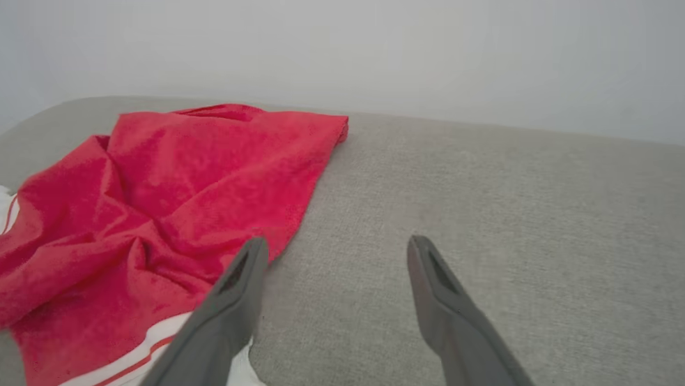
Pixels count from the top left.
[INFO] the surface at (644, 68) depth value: 0.434 m
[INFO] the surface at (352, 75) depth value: 0.546 m
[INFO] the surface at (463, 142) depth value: 0.356 m
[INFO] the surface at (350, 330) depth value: 0.213 m
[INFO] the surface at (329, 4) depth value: 0.485 m
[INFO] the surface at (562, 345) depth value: 0.198 m
